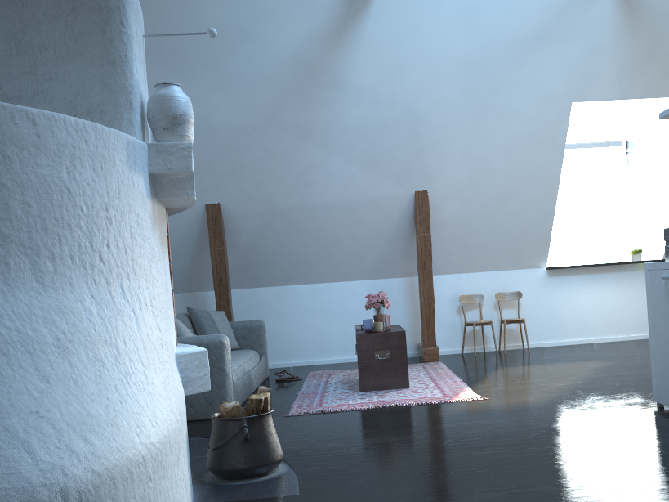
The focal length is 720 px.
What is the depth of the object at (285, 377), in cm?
723.9
